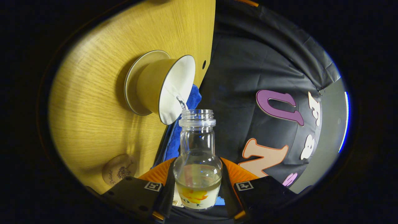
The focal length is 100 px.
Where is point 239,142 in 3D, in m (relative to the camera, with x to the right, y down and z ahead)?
(0.228, 0.149, 0.486)

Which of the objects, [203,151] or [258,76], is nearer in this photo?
[203,151]

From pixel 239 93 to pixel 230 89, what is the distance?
6.7 centimetres

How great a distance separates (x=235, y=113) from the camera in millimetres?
532

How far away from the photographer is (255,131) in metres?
0.487

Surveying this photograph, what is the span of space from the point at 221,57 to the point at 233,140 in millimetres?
629

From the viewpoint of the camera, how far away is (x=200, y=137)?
0.319ft

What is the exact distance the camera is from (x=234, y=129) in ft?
1.684

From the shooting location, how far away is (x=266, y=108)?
0.464 meters

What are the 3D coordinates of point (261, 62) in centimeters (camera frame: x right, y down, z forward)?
(45.0, -46.5, 40.6)

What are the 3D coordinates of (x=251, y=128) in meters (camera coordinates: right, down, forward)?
(0.313, 0.060, 0.494)

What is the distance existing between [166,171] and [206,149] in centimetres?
5.9

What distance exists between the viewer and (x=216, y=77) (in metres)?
0.544

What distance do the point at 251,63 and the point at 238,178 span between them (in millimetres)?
709

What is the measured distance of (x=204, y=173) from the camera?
0.283 feet

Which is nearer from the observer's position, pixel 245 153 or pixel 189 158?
pixel 189 158

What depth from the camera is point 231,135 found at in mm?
506

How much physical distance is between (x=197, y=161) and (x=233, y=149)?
0.454 meters

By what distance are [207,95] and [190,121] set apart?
0.516 meters

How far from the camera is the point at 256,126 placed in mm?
489

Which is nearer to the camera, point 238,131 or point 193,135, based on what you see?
point 193,135
